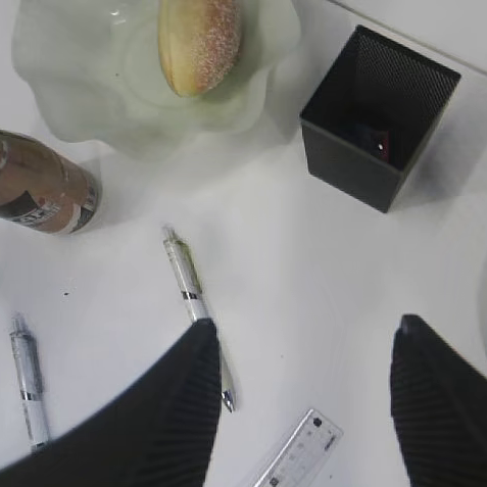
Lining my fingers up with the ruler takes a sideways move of 0.005m left.
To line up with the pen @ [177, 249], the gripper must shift left.
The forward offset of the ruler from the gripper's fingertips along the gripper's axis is 0.154m.
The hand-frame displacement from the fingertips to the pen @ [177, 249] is 0.093m left, 0.105m down and 0.249m forward.
